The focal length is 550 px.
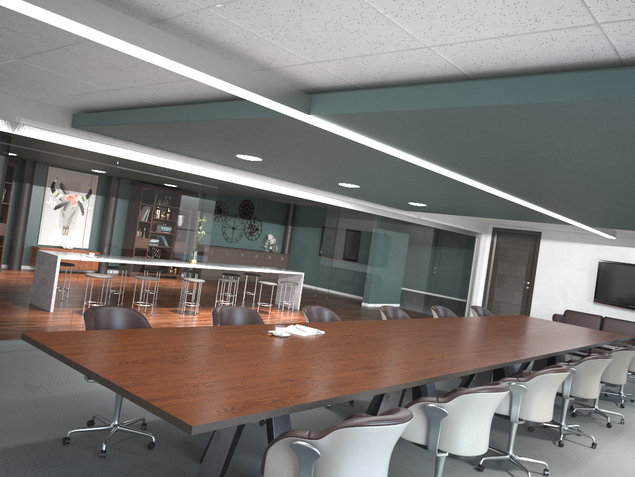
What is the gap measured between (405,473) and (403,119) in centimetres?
214

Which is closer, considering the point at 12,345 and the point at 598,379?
the point at 598,379

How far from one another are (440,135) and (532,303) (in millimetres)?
9111

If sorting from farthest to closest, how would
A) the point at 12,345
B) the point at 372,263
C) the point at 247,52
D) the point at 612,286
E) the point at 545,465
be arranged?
1. the point at 612,286
2. the point at 372,263
3. the point at 12,345
4. the point at 545,465
5. the point at 247,52

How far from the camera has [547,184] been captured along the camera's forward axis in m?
4.30

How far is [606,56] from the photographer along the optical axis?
2.07m

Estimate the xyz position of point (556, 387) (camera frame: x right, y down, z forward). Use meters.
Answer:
(1.54, 0.96, 3.54)

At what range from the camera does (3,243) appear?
472 cm

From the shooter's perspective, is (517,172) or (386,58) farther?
(517,172)

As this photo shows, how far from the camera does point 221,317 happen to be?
13.2 feet

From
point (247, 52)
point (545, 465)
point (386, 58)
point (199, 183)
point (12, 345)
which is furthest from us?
point (199, 183)

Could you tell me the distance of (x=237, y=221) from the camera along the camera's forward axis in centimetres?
1432

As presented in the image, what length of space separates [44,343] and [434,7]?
218 cm

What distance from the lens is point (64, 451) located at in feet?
9.96

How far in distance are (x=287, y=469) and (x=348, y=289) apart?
6.46 meters

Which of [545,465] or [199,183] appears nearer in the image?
[545,465]

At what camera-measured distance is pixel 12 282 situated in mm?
4807

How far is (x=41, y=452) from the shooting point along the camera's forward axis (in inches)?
118

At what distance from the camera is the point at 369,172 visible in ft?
16.6

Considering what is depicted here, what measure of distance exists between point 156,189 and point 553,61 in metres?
4.46

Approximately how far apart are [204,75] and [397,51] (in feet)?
2.86

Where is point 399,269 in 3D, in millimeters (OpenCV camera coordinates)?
(1415, 533, 9545)

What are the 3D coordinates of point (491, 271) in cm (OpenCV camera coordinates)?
(374, 71, 1182)
